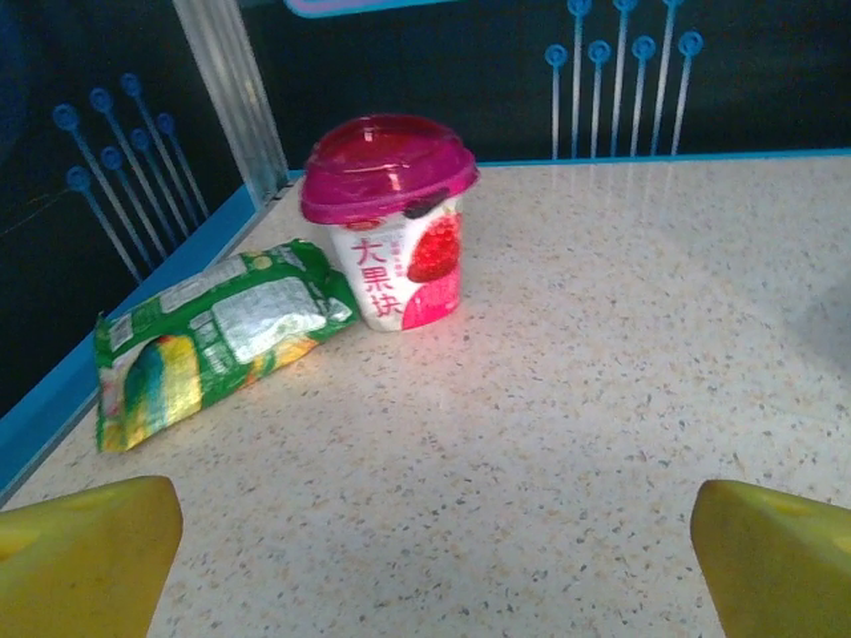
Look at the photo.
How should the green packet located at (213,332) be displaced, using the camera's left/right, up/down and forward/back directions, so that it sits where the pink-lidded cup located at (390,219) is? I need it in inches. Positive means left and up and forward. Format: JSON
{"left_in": -4.2, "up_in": 2.4, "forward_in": -1.5}
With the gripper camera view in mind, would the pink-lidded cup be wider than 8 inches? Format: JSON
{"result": false}
